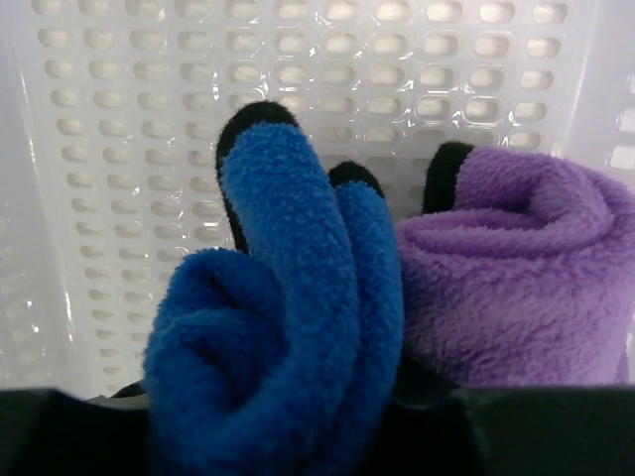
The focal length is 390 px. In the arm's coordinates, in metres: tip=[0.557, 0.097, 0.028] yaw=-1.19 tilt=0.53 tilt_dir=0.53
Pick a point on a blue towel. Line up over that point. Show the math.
Blue towel: at (274, 344)
Where the gripper would land: (304, 298)
Offset right in the image ≈ 0.005 m (as if seen from straight overhead; perspective puts the point's pixel left of the landing spot)
Offset up in the image ≈ 0.034 m (as if seen from straight overhead; perspective puts the point's pixel below the landing spot)
Image right, in the arm's axes = (cos(yaw), sin(yaw)) = (cos(-1.19), sin(-1.19)) = (0.372, -0.928)
Image up, in the arm's axes = (-sin(yaw), cos(yaw)) = (0.928, 0.372)
Move = offset right × image right + offset up × image up = 0.005 × (0.372, -0.928) + 0.034 × (0.928, 0.372) = (0.033, 0.008) m
Goal = tip + move = (0.557, 0.097) + (0.033, 0.008) = (0.590, 0.105) m
Length of the move = √(0.033² + 0.008²) = 0.034 m
Lined up already (within 0.02 m)? 0.034 ≥ 0.02, so no
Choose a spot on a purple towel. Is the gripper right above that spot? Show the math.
Purple towel: at (519, 277)
Where the gripper would land: (304, 298)
Offset right in the image ≈ 0.048 m
Offset up in the image ≈ 0.042 m
Image right, in the arm's axes = (cos(yaw), sin(yaw)) = (cos(-1.19), sin(-1.19)) = (0.372, -0.928)
Image up, in the arm's axes = (-sin(yaw), cos(yaw)) = (0.928, 0.372)
Move = offset right × image right + offset up × image up = 0.048 × (0.372, -0.928) + 0.042 × (0.928, 0.372) = (0.057, -0.029) m
Goal = tip + move = (0.557, 0.097) + (0.057, -0.029) = (0.614, 0.068) m
Length of the move = √(0.057² + (-0.029)²) = 0.064 m
Lined up (within 0.02 m)? 0.064 ≥ 0.02, so no
